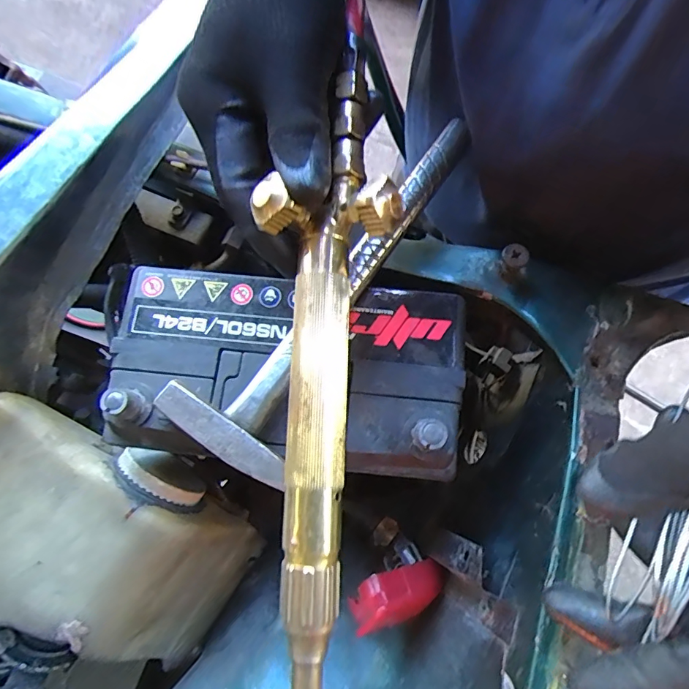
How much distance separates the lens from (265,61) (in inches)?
7.94

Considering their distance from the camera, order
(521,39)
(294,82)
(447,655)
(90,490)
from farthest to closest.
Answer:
(90,490), (447,655), (521,39), (294,82)

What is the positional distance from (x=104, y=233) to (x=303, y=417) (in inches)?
9.75

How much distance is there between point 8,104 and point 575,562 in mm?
520

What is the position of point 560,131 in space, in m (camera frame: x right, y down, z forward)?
(0.118, -0.116, 0.246)

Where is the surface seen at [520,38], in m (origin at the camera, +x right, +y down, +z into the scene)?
(0.093, -0.162, 0.239)

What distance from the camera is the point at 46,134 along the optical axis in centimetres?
31.2

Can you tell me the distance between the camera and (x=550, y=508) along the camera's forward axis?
0.25 meters

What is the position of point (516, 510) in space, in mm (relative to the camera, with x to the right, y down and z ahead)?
(108, 104, 282)

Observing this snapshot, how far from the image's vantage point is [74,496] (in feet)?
1.05

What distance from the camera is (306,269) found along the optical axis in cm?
21.9

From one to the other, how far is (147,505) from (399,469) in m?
0.18

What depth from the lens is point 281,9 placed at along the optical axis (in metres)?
0.20

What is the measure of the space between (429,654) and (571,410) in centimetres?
19.1

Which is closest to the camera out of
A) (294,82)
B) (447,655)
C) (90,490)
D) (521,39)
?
(294,82)

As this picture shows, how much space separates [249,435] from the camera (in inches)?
10.25

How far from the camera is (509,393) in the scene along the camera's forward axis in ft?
1.36

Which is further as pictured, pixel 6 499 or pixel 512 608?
pixel 6 499

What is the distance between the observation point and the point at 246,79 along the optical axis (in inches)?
8.26

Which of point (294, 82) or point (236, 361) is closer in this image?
point (294, 82)

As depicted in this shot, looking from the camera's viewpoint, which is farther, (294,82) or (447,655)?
(447,655)

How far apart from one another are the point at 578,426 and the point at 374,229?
6.54 inches

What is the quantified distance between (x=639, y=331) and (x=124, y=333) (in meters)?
0.34
